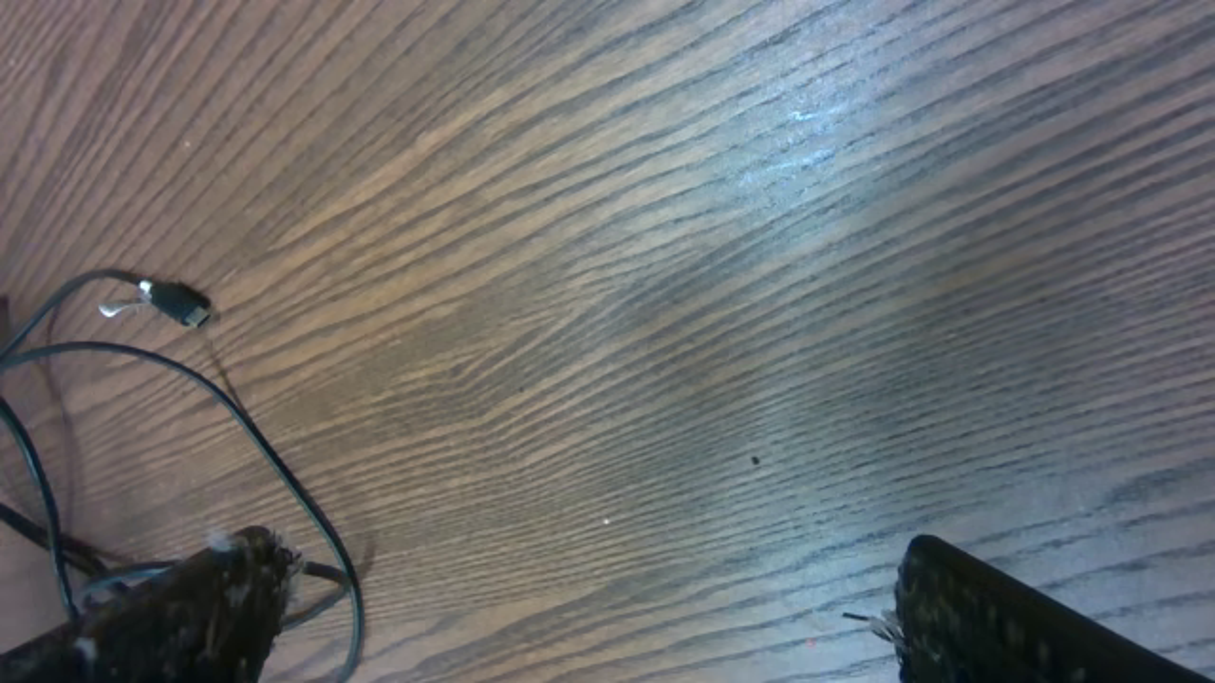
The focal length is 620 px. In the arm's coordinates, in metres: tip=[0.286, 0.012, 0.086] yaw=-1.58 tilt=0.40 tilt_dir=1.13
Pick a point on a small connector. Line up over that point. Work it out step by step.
Small connector: pixel (183, 304)
Going straight down, the gripper lands at: (721, 377)
Error right in the picture: about -0.231 m
Error up in the picture: about 0.004 m
Picture right, in the arm's axes = (cos(yaw), sin(yaw)) = (cos(-1.58), sin(-1.58)) = (-0.009, -1.000)
Picture up, in the arm's axes = (-sin(yaw), cos(yaw)) = (1.000, -0.009)
Move = error right * picture right + error up * picture up = -0.231 * (-0.009, -1.000) + 0.004 * (1.000, -0.009) = (0.006, 0.231) m
Goal = tip + move = (0.286, 0.012) + (0.006, 0.231) = (0.292, 0.243) m
Length of the move = sqrt(0.006^2 + 0.231^2) = 0.231 m
Lined up to begin with (within 0.02 m)? 0.231 >= 0.02, so no
